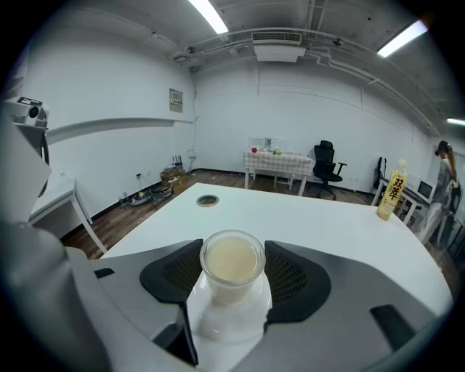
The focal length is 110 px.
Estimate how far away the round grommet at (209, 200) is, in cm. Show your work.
Physical size ≈ 6.2 cm
Endpoints: (196, 200), (218, 200)
Size in the image = 218 − 196 = 22 px
Distance from the camera = focal length × physical size / size in the image = 110 × 6.2 / 22 = 31.0 cm
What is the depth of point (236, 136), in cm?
243.1
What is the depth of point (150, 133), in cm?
163.0
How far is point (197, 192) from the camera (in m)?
0.340
